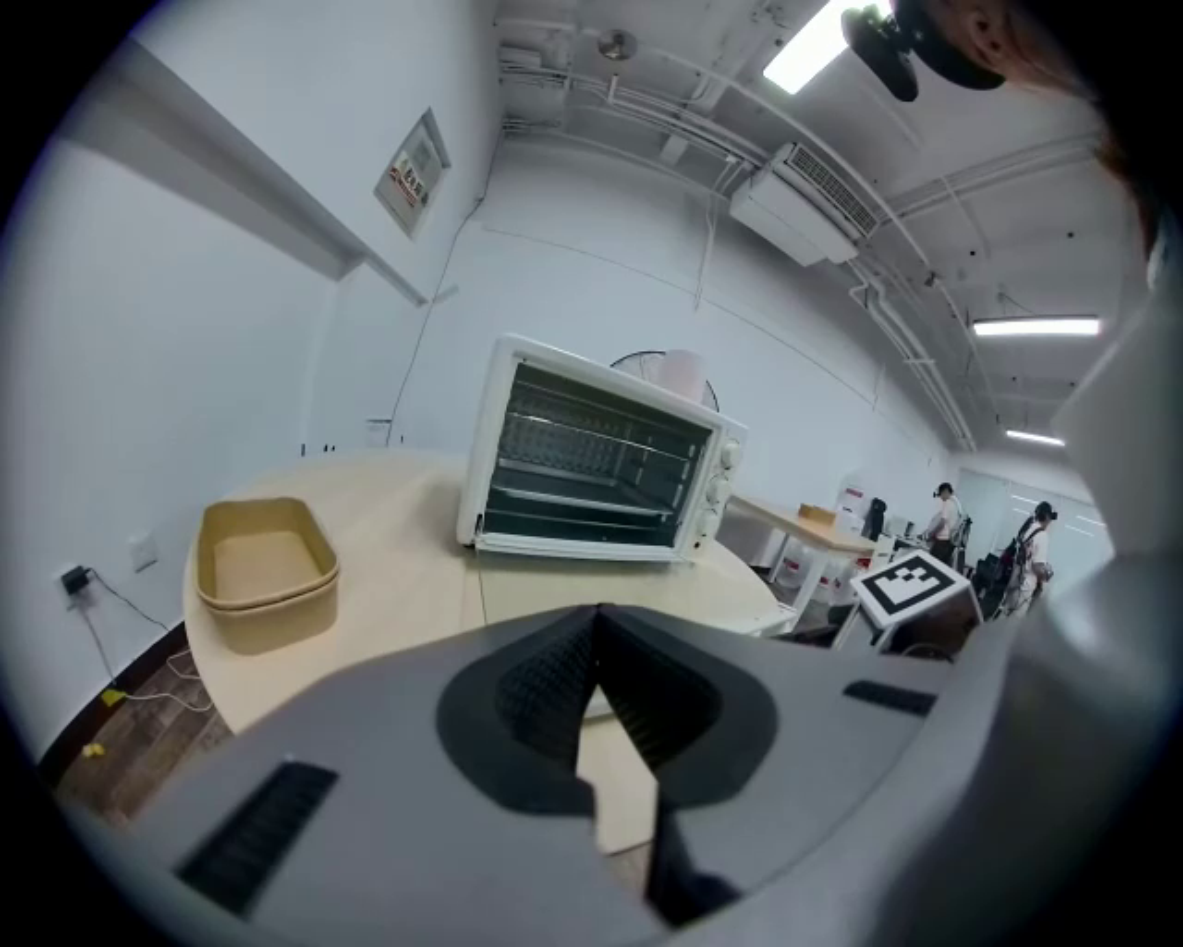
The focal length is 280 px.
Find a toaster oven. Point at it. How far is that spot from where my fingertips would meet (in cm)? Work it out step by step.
Where the fingertips would meet: at (609, 603), depth: about 11.0 cm
Toaster oven: at (588, 461), depth: about 61.8 cm
Forward = object depth - fingertip depth = 61.8 - 11.0 = 50.8 cm
Right of the fingertips: about -1.2 cm
Down from the fingertips: about -8.4 cm
Distance = sqrt(forward^2 + right^2 + down^2) = sqrt(50.8^2 + (-1.2)^2 + (-8.4)^2) = 51.5 cm
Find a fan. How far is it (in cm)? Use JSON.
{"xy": [642, 363], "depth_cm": 140.4}
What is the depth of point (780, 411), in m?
2.107
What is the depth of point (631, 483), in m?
0.599
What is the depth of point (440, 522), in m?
0.389
